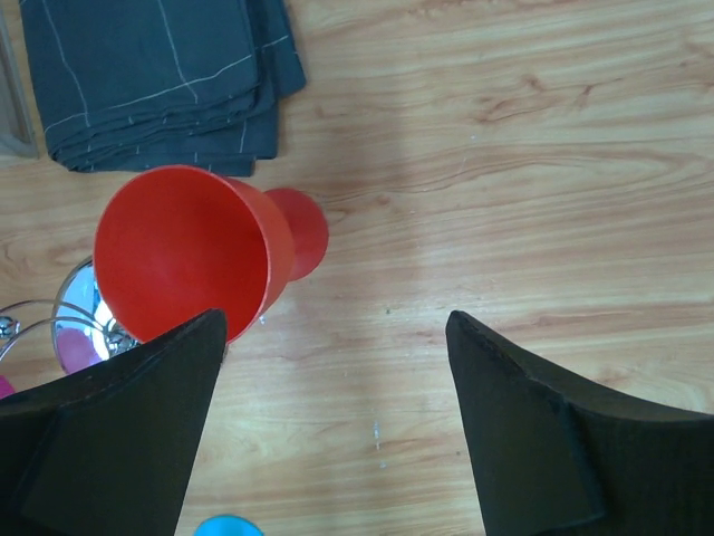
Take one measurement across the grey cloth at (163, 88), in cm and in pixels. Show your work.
Physical span ≈ 20.8 cm
Edges: (34, 88), (301, 88)
Span in the image = 301 − 34 = 267 px
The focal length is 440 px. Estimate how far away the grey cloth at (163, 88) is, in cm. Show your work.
Distance from the camera = focal length × physical span ÷ span in the image = 440 × 20.8 ÷ 267 = 34.3 cm
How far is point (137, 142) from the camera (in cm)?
33.3
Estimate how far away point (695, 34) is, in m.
0.307
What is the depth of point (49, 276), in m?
0.373
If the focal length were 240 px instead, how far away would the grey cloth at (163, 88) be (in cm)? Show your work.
Distance from the camera = focal length × physical span ÷ span in the image = 240 × 20.8 ÷ 267 = 18.7 cm
